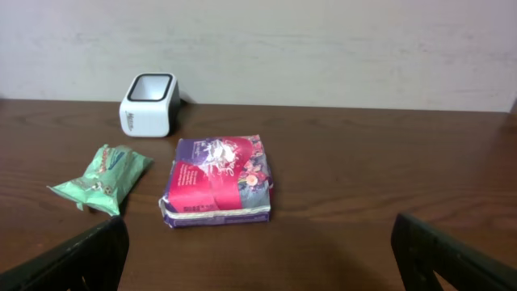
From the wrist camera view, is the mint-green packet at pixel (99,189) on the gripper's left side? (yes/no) yes
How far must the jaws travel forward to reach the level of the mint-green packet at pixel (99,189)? 18.7 centimeters
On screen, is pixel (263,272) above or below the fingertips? below
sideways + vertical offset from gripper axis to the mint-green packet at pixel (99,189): left: 18.7 centimeters, down: 10.6 centimeters
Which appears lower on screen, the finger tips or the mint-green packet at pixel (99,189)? the finger tips
